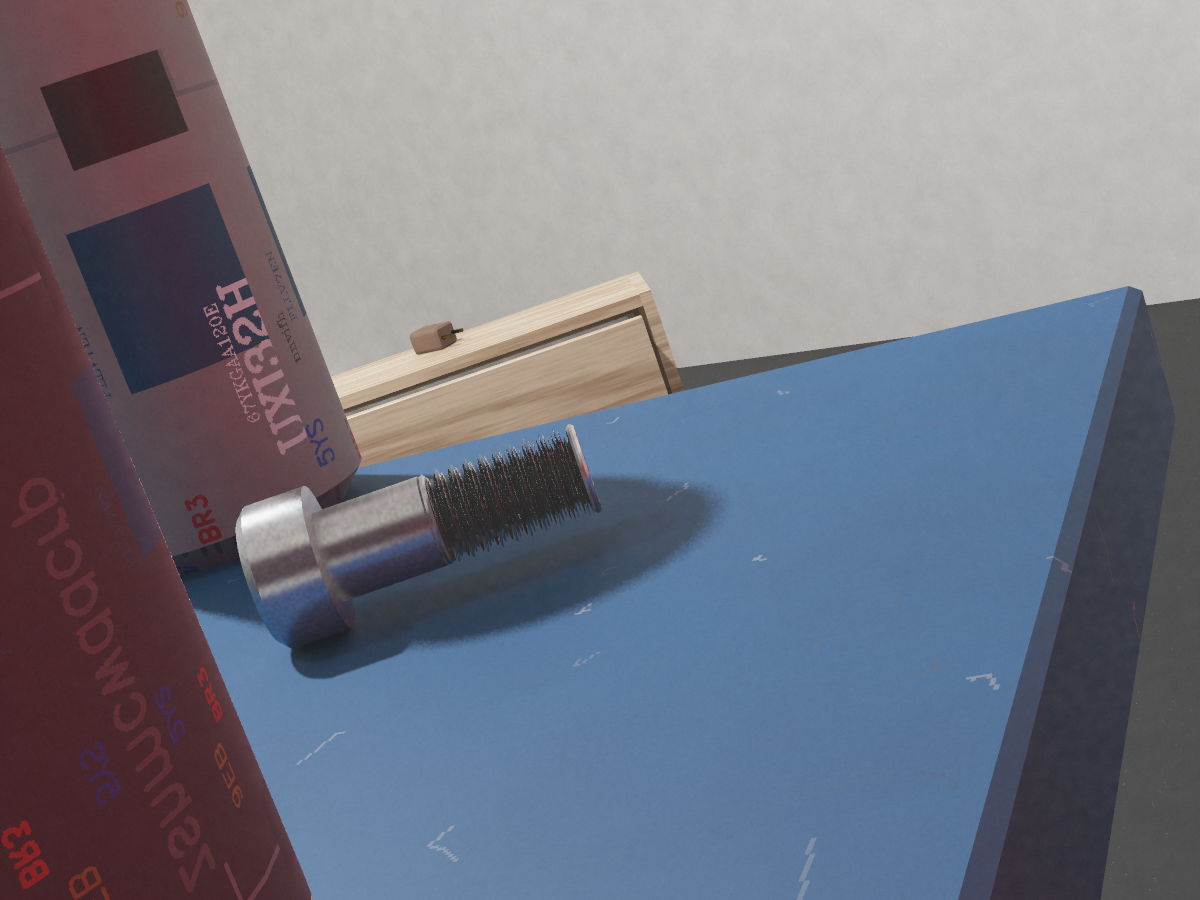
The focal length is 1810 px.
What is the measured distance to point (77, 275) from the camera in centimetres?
35.0

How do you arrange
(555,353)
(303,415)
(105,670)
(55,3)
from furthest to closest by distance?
(555,353)
(303,415)
(55,3)
(105,670)

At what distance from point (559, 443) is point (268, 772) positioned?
0.251 ft

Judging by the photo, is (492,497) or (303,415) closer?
(492,497)

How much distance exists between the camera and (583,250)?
15.810ft

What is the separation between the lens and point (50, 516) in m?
0.142

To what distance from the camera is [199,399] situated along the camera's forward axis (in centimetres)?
35.9

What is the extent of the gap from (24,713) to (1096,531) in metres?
0.159

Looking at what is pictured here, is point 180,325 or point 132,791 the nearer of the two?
point 132,791

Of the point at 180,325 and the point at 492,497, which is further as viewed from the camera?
the point at 180,325

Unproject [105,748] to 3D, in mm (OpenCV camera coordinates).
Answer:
(-39, 23, 142)

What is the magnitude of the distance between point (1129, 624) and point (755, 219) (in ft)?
13.818

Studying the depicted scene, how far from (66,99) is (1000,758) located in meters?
0.234

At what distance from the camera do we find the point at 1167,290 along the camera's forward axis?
3.811 meters

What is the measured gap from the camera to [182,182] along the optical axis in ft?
1.164

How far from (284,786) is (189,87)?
0.170m

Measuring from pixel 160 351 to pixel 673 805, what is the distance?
7.55 inches

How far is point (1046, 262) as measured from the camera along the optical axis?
3.964 meters

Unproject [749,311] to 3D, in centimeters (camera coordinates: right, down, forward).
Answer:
(37.5, -34.8, 454.5)

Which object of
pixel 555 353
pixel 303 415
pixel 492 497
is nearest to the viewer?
pixel 492 497

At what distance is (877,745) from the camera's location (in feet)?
0.643

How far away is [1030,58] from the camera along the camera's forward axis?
3.796m

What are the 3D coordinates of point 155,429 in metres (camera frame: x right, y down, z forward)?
(-0.088, -0.004, 0.358)
